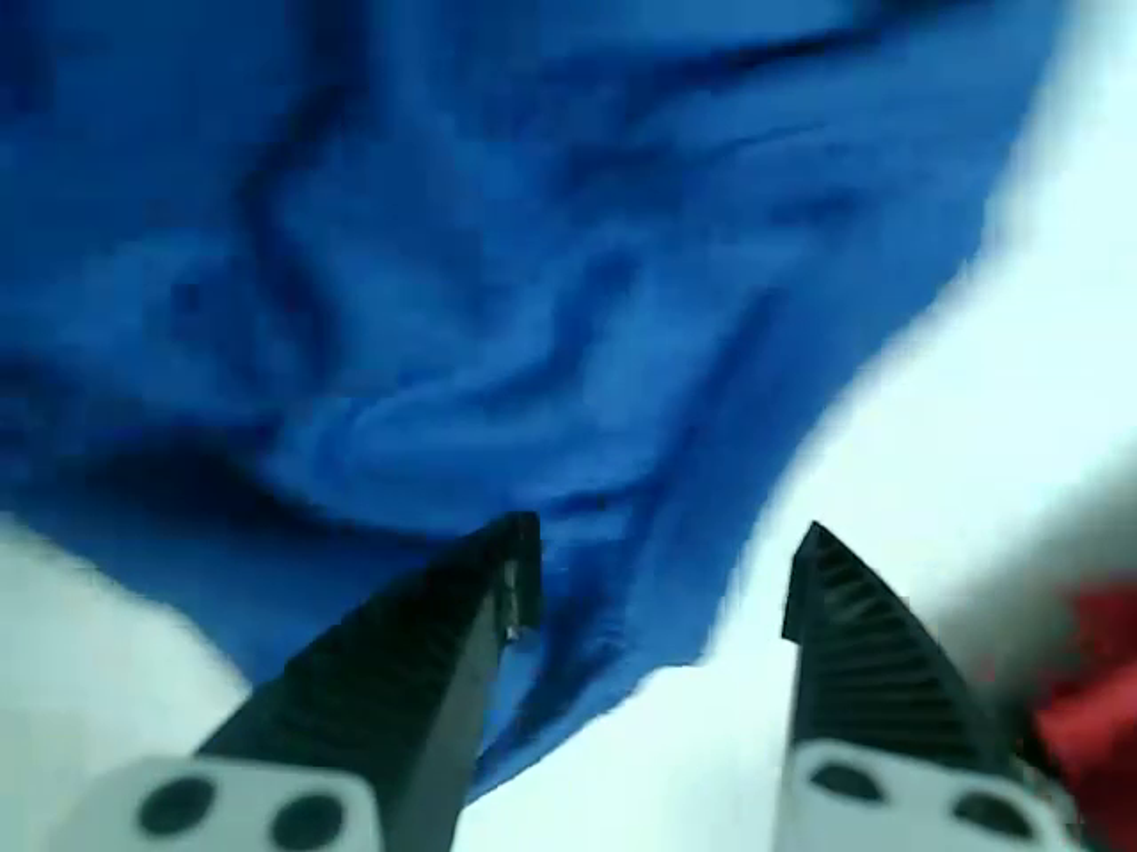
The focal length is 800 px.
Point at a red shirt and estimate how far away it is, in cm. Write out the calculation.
Location: (1084, 712)
Edge pixels: (1084, 588), (1084, 815)
Apparent size = 815 - 588 = 227 px
Physical size ~ 4.8 cm
Depth = focal length * physical size / apparent size = 800 * 4.8 / 227 = 16.9 cm
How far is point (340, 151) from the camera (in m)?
0.15
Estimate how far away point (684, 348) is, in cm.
17.3
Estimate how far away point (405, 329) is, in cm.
16.1
